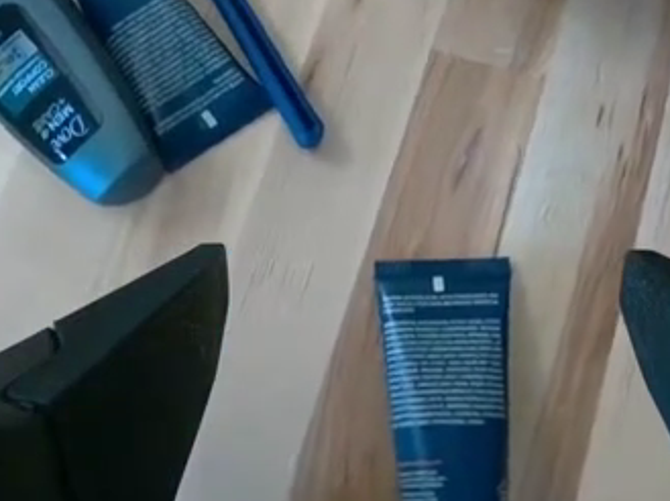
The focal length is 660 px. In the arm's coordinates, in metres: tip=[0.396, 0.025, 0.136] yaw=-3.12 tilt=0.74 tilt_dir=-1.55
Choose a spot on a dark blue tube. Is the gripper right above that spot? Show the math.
Dark blue tube: at (440, 298)
Going straight down, the gripper lands at: (402, 362)
Gap right in the image: about 0.012 m
Gap up in the image: about 0.021 m
Image right, in the arm's axes = (cos(yaw), sin(yaw)) = (cos(-3.12), sin(-3.12)) = (-1.000, -0.022)
Image up, in the arm's axes = (-sin(yaw), cos(yaw)) = (0.022, -1.000)
Move = gap right * image right + gap up * image up = 0.012 * (-1.000, -0.022) + 0.021 * (0.022, -1.000) = (-0.012, -0.021) m
Target = tip + move = (0.396, 0.025) + (-0.012, -0.021) = (0.384, 0.004) m
Length of the move = sqrt((-0.012)^2 + (-0.021)^2) = 0.024 m
Lined up (within 0.02 m)? 0.024 >= 0.02, so no
